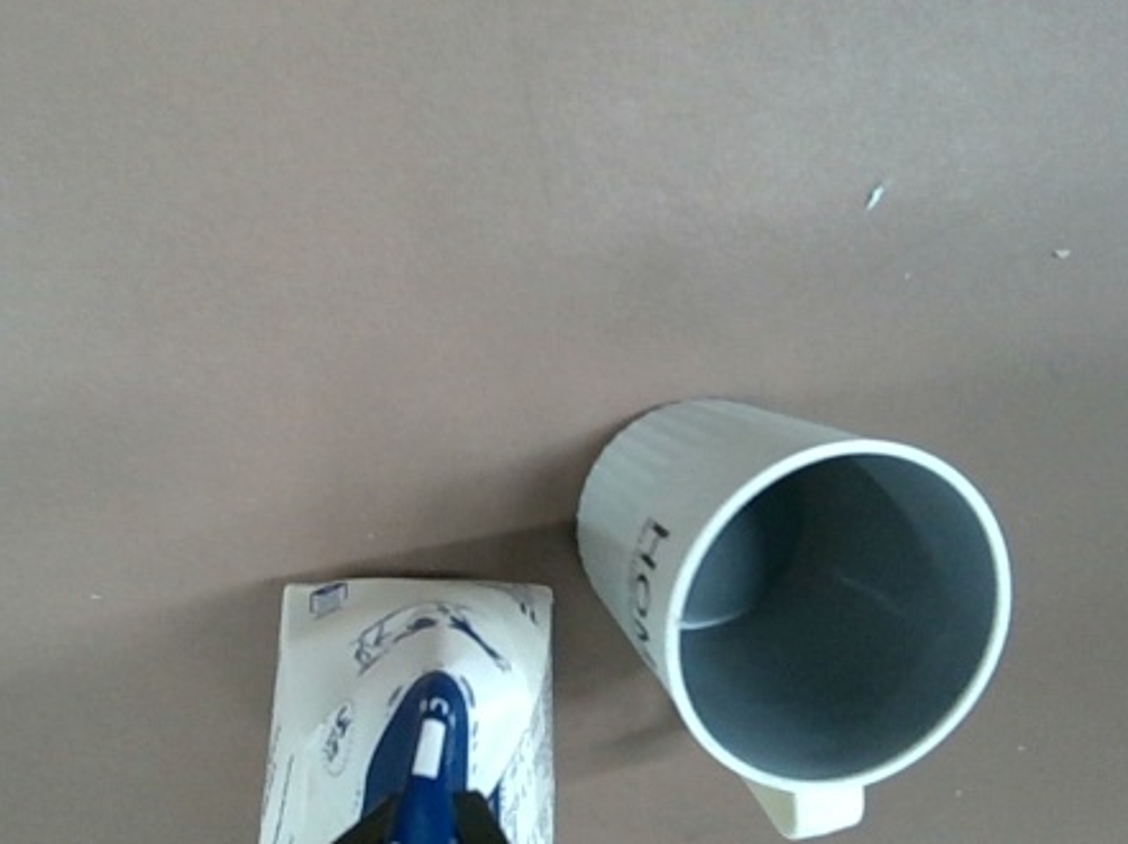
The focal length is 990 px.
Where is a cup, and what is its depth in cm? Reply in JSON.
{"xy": [806, 574], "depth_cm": 30.1}
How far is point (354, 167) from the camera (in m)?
0.273
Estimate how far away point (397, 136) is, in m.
0.273
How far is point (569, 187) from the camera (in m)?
0.283
